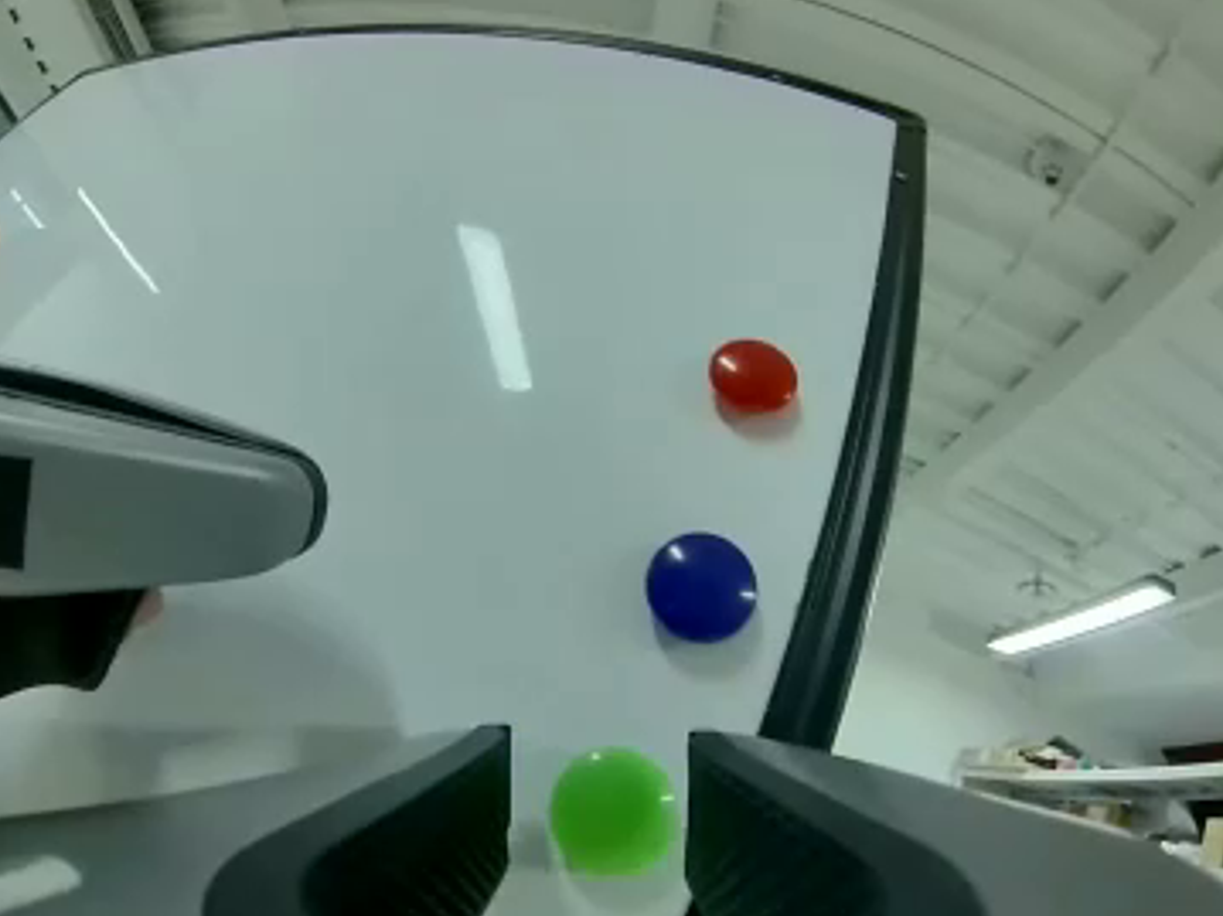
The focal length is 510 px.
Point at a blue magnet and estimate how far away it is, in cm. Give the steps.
Pixel: (706, 587)
Endpoints: (701, 532), (701, 641)
Size in the image = 641 - 532 = 109 px
Actual size: about 2.9 cm
Depth = focal length * actual size / size in the image = 510 * 2.9 / 109 = 13.6 cm
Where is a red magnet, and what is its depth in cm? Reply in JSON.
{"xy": [751, 383], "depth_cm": 15.4}
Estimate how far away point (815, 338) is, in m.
0.164
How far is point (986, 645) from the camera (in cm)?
265.0
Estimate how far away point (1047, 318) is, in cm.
136.0
